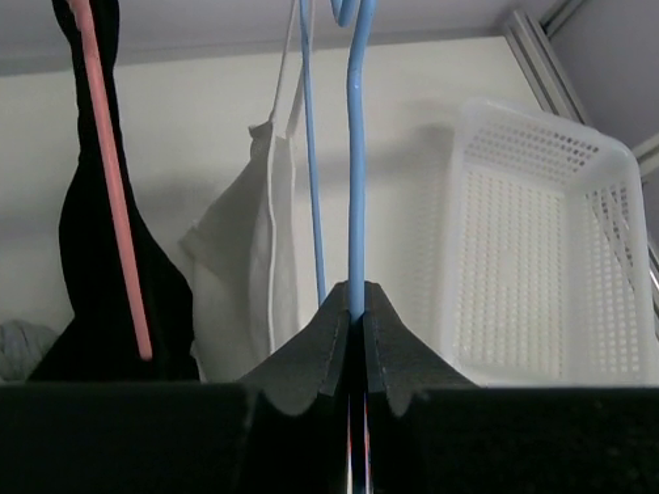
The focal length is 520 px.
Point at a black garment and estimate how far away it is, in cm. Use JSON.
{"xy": [96, 349], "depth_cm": 44.9}
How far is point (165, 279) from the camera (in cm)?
46.8
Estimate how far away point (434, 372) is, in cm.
8.3
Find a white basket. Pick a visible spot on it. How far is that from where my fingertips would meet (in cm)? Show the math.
Where the fingertips would meet: pixel (357, 292), depth ≈ 14.9 cm
White basket: pixel (548, 287), depth ≈ 68.4 cm
Forward = object depth - fingertip depth = 68.4 - 14.9 = 53.5 cm
Right of the fingertips ≈ 24.8 cm
Down from the fingertips ≈ 5.5 cm
Total distance = √(forward² + right² + down²) = √(53.5² + 24.8² + 5.5²) = 59.2 cm
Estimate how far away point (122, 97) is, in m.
0.602
